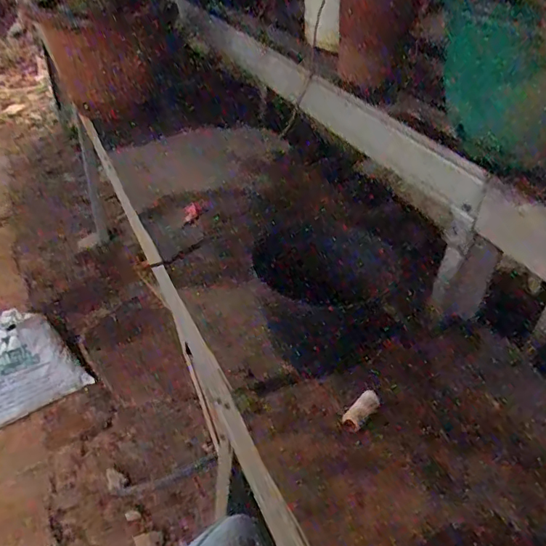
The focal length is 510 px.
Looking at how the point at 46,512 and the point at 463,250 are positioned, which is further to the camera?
the point at 46,512

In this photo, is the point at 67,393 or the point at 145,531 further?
the point at 67,393

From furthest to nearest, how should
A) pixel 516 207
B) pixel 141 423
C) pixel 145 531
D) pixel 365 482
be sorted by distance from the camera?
pixel 141 423
pixel 145 531
pixel 516 207
pixel 365 482

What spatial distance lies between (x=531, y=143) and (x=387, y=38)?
23.6cm

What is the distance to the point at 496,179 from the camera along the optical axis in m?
0.608

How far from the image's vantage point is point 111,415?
1307mm

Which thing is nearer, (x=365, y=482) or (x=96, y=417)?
(x=365, y=482)

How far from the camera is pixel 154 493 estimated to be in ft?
3.620

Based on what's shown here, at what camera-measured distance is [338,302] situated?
679mm

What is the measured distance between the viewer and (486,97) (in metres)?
0.557

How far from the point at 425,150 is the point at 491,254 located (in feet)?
0.563

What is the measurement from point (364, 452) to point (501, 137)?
38.8 cm

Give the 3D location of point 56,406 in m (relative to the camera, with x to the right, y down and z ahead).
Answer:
(-0.560, 0.344, 1.319)

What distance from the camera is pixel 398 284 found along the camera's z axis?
0.683m

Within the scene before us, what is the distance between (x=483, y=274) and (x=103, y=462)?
952mm

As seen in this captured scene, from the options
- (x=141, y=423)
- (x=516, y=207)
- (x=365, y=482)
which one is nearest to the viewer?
(x=365, y=482)

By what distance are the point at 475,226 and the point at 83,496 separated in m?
1.010

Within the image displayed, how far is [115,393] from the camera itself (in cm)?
135.0

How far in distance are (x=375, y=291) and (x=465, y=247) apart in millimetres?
126

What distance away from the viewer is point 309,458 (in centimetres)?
55.3

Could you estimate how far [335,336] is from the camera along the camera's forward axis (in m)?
0.701

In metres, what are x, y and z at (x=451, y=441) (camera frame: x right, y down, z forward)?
(0.203, 0.192, 0.582)

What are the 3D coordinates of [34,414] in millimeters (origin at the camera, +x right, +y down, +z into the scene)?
(-609, 360, 1303)
